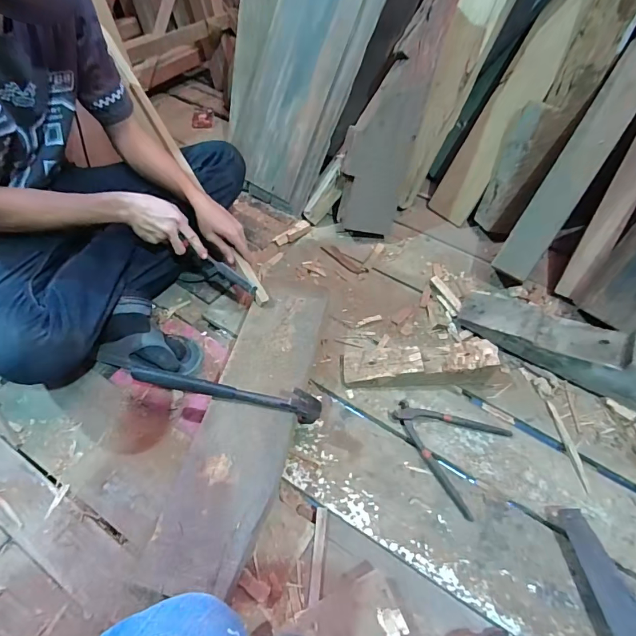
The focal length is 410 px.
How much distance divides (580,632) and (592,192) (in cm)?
88.1

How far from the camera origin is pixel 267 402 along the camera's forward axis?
692mm

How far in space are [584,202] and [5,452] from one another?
4.301 feet

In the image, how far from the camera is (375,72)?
1040mm

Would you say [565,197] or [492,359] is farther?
[565,197]

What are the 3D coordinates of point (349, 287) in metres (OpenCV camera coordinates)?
(0.074, -0.073, 0.977)

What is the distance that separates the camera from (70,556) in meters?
0.63

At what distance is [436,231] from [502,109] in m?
0.33

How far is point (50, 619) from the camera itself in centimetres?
58.9

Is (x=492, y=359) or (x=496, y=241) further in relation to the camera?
(x=496, y=241)

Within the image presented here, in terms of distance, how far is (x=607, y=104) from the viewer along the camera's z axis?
0.86 meters

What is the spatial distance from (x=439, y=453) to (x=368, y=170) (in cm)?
65.4

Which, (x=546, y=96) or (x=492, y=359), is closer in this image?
(x=492, y=359)

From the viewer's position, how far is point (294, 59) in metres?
1.02

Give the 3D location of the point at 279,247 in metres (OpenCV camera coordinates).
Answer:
(-0.100, -0.184, 1.068)

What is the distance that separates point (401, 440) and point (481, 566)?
22.5 cm

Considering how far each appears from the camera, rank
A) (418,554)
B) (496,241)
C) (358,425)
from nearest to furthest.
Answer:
1. (418,554)
2. (358,425)
3. (496,241)

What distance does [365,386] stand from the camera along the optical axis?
2.683ft

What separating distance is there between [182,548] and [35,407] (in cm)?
43.8

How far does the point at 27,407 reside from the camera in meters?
0.78

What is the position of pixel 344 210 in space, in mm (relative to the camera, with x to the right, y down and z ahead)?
(68, -274, 1043)

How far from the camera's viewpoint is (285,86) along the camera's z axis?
3.431 feet

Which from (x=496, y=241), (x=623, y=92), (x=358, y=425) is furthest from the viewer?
(x=496, y=241)
